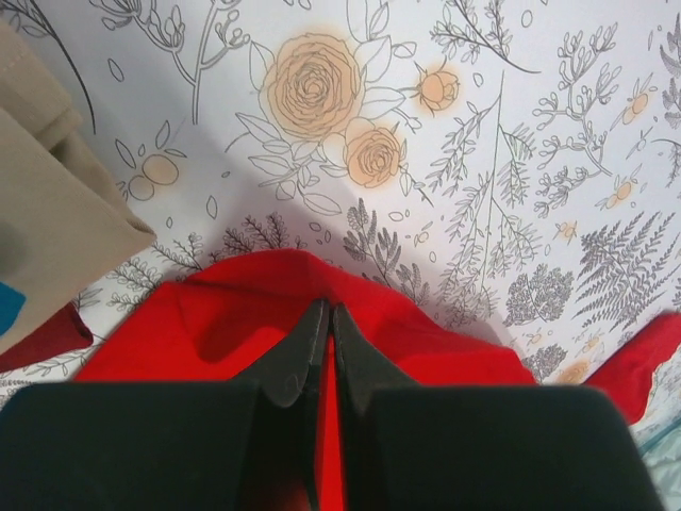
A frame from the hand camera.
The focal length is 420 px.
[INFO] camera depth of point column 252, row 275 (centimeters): 16.6
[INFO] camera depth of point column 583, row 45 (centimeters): 19.3
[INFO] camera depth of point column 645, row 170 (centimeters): 25.9
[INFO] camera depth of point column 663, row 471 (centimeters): 57.9
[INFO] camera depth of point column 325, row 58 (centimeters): 15.4
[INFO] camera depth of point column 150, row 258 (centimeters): 17.0
